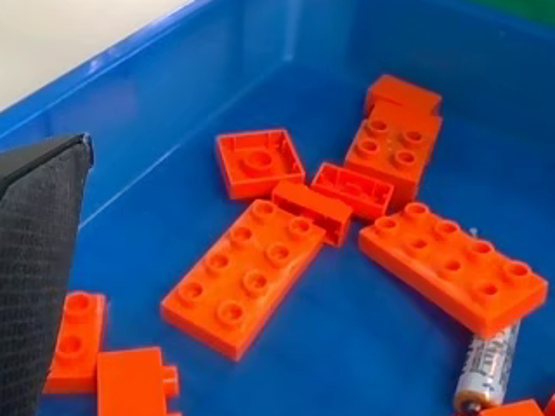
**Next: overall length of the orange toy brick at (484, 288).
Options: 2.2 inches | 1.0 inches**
2.2 inches

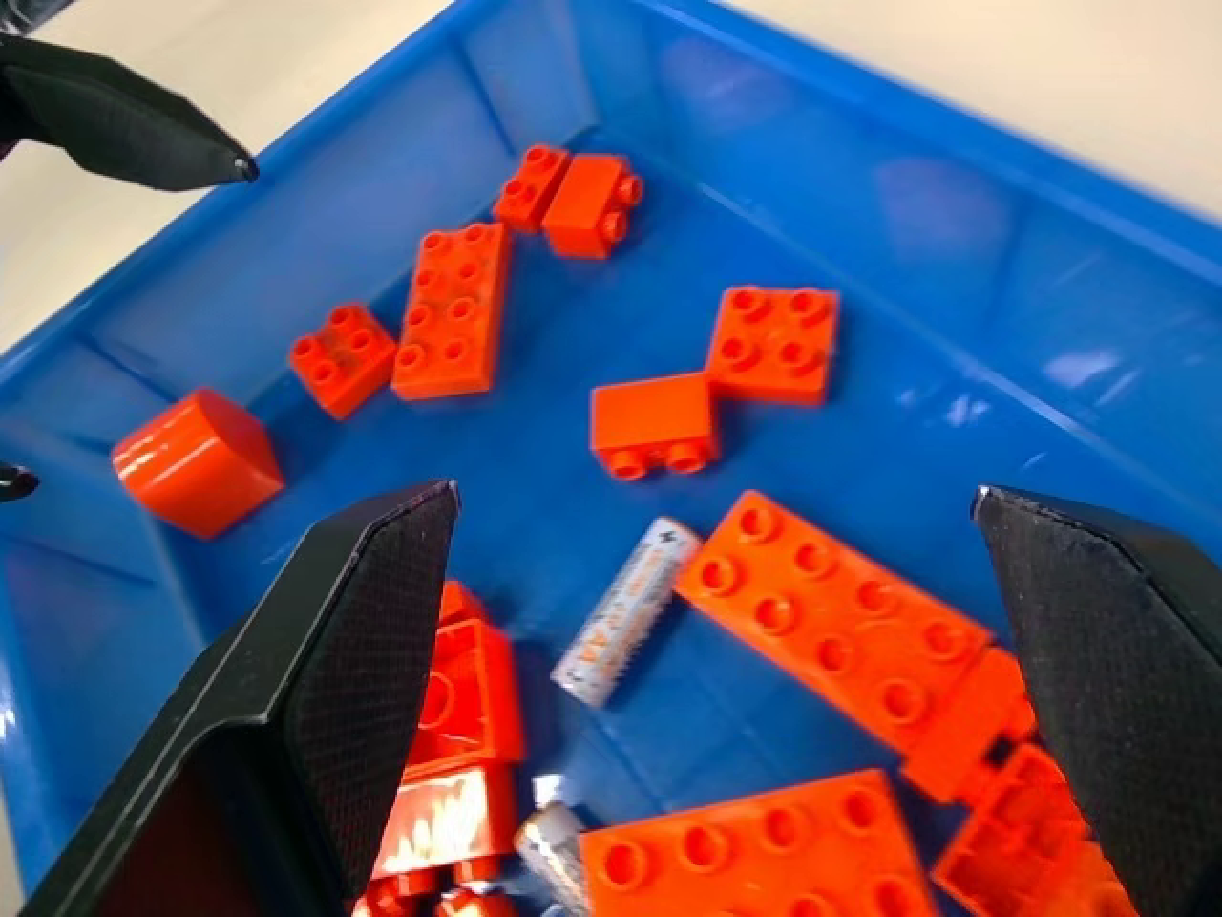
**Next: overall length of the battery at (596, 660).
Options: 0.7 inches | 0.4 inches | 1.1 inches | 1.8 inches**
1.8 inches

